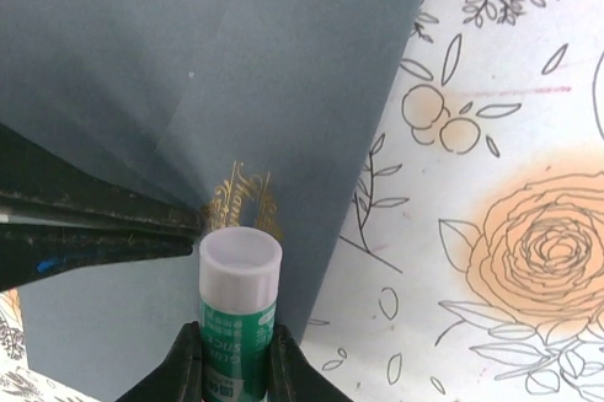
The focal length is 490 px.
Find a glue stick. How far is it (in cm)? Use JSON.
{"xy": [240, 257], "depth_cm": 11.0}
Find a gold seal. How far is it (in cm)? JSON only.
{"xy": [242, 202], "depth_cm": 13.3}
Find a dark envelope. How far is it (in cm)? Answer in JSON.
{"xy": [222, 91], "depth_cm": 11.8}
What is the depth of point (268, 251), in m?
0.11
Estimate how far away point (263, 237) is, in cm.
11.6
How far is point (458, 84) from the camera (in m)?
0.10
